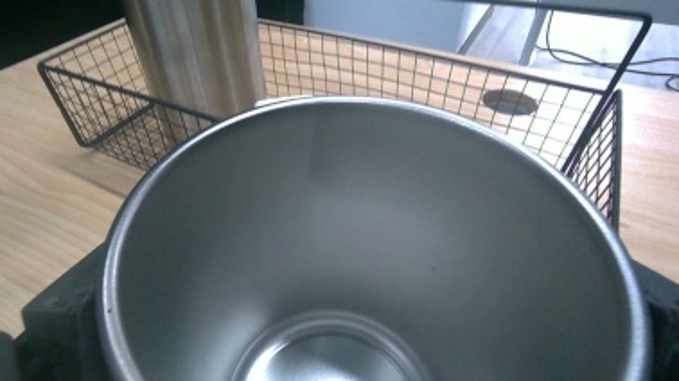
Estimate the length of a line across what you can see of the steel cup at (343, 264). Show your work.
Real span ≈ 9.0 cm
Edges: (105, 264), (629, 264)
Apparent span = 629 - 105 = 524 px
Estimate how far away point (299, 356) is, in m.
0.13
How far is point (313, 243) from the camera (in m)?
0.12
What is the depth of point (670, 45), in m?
1.91
